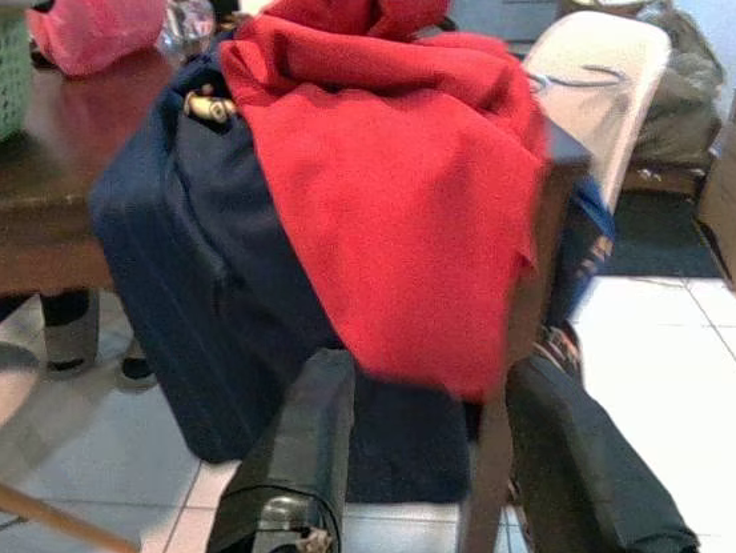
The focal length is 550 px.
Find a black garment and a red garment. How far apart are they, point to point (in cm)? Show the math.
Black garment: at (225, 312), depth ≈ 35.3 cm
Red garment: at (399, 143), depth ≈ 31.0 cm
Gap in the image plane ≈ 14.7 cm
Depth gap = 35.3 - 31.0 = 4.3 cm
Distance = √(gap in the image plane² + depth gap²) = √(14.7² + 4.3²) = 15.3 cm
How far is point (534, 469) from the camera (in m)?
0.087
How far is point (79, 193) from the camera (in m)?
0.342
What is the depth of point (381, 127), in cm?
31.7
